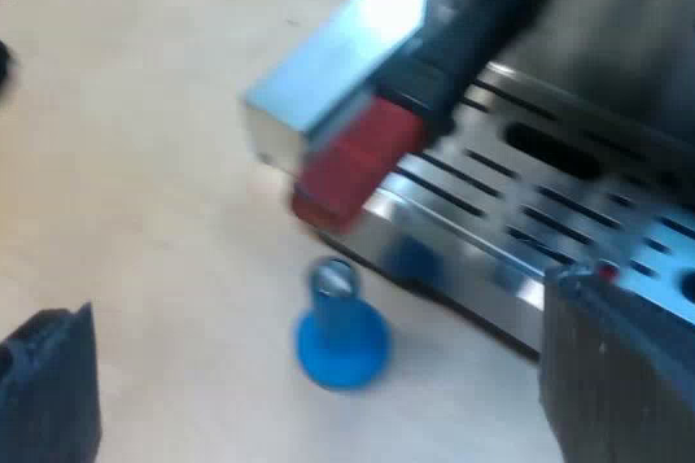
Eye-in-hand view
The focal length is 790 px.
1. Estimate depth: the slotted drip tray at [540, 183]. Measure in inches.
about 16.0 in
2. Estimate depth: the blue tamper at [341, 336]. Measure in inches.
about 15.3 in
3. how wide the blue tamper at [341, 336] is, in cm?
about 4.4 cm
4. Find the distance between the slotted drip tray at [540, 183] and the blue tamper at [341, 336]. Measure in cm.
about 12.8 cm
